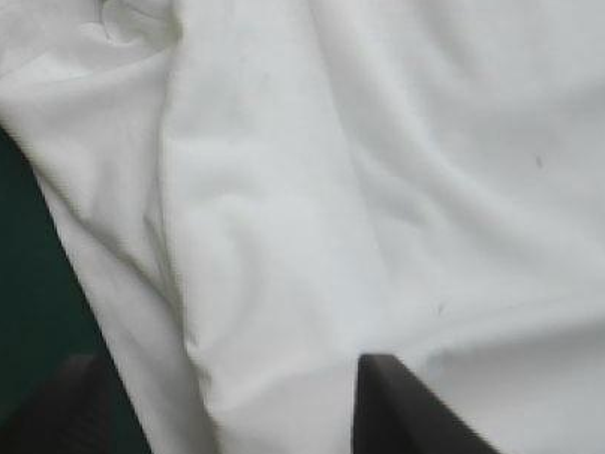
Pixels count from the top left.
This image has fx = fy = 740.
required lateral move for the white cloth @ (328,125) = right
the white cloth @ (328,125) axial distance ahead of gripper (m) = 0.190
